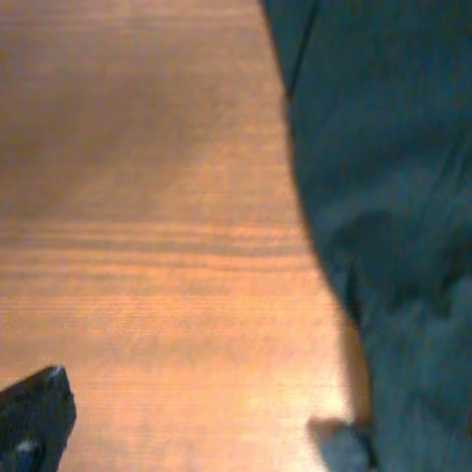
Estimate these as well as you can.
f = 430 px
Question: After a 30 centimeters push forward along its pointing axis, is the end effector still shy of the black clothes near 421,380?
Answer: no

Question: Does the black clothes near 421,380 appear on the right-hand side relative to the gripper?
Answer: yes

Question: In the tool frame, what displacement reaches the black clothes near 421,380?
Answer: 9.0 centimeters to the right / 11.5 centimeters down / 12.5 centimeters forward

